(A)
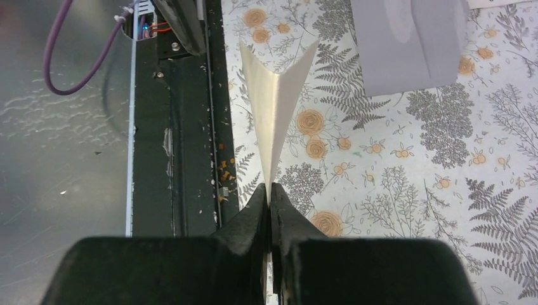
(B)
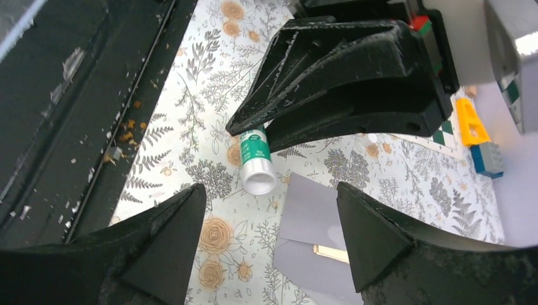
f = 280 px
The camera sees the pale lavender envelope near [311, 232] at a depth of 14.5 in.
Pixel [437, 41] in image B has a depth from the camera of 4.9 in.
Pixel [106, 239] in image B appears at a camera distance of 3.0 in.
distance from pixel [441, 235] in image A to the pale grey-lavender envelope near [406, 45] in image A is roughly 10.5 in
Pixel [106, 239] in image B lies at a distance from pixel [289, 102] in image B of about 4.6 in.
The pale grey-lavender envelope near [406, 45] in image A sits 15.6 in from the camera.
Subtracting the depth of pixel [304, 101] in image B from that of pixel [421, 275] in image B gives -3.8 in.
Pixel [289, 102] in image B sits 6.4 in from the camera.
